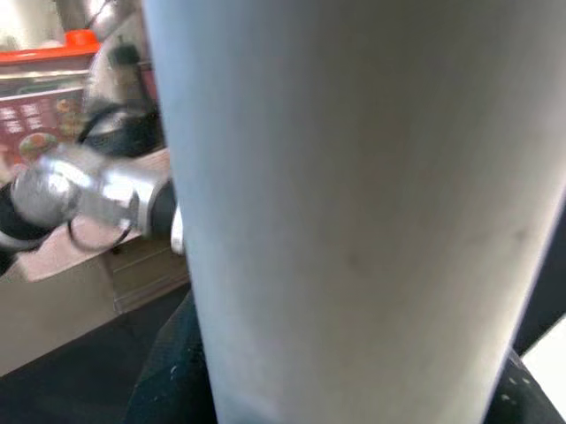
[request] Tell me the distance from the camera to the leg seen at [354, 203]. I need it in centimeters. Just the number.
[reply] 5
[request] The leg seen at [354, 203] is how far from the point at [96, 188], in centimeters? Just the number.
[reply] 30
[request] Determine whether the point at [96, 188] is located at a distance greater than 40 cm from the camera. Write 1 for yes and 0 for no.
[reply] 0
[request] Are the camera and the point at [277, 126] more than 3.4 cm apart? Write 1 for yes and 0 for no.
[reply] 1
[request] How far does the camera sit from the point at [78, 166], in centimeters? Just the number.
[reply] 30
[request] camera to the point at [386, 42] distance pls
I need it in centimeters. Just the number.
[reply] 4
